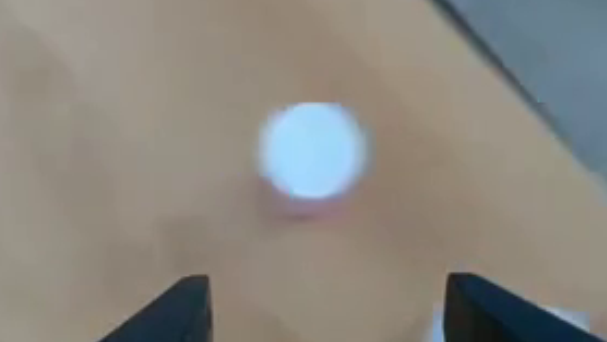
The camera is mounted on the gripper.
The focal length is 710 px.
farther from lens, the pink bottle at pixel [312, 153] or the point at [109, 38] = point at [109, 38]
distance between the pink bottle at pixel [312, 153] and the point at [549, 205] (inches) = 4
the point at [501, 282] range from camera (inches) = 10
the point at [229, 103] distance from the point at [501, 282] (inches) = 4
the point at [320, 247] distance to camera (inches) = 10
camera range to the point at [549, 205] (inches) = 10
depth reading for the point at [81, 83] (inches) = 10
